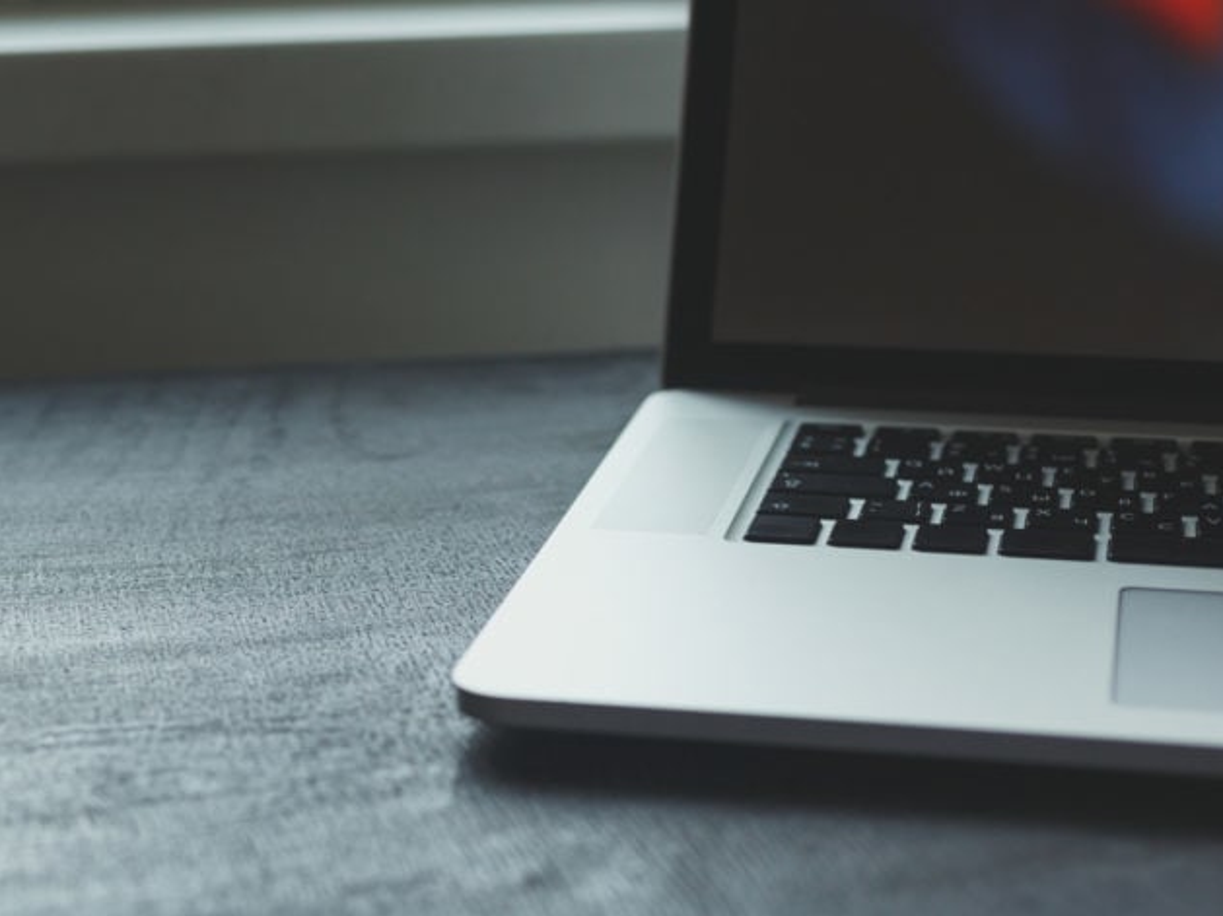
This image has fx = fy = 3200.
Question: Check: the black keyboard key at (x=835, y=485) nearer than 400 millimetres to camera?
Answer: nope

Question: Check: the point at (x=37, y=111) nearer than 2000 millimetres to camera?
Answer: yep

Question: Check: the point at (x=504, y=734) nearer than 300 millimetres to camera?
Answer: nope

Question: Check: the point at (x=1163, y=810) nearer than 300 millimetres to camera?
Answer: nope

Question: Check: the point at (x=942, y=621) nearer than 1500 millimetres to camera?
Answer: yep

